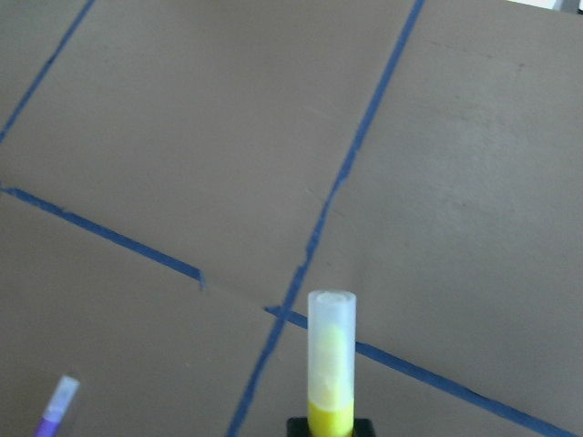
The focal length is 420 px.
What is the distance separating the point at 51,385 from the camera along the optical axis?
1.282 feet

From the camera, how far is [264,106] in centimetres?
46.1

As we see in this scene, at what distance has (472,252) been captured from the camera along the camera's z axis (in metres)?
0.377

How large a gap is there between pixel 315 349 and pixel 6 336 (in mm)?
411

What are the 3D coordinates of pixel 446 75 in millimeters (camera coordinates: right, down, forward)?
(161, -149, 441)

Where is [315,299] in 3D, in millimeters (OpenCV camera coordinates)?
(7, 26, 131)

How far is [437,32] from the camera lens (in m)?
0.460

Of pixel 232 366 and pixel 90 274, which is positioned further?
pixel 90 274

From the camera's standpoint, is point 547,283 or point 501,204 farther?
point 501,204

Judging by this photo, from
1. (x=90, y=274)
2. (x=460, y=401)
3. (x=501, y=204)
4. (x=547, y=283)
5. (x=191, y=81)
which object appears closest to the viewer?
(x=460, y=401)

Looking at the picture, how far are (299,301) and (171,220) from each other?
0.156 m

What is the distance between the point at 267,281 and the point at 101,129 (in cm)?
26.7

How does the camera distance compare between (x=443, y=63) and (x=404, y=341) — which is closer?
(x=404, y=341)

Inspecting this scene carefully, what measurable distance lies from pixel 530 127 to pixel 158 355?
0.414m

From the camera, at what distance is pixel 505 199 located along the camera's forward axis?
389 millimetres

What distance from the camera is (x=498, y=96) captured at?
1.390 ft

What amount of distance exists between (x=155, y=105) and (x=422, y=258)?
0.337 m

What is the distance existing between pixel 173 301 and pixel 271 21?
34.0cm

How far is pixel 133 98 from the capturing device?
1.610ft

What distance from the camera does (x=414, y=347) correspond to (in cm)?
35.8

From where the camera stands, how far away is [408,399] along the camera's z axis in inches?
13.53

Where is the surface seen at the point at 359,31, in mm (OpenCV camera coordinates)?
(75, -210, 476)

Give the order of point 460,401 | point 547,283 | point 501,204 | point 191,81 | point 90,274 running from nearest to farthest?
point 460,401, point 547,283, point 501,204, point 90,274, point 191,81
